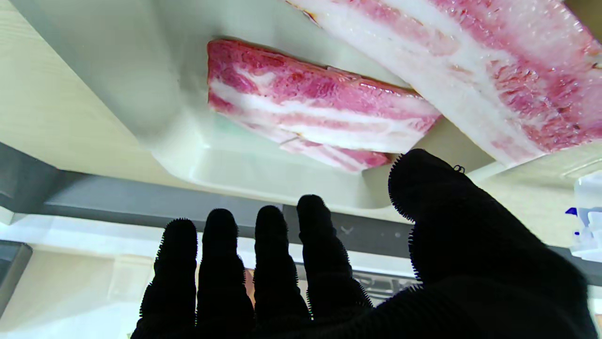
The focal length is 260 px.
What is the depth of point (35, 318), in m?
0.396
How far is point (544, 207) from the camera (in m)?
0.313
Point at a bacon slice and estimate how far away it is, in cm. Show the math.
Location: (344, 111)
Opposite edges: (207, 79), (418, 139)
Size in pixels = √((418 − 207)² + (139 − 79)²) = 219 px
Physical size ≈ 15.4 cm
Distance = focal length × physical size ÷ size in pixels = 260 × 15.4 ÷ 219 = 18.3 cm
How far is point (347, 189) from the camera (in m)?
0.287
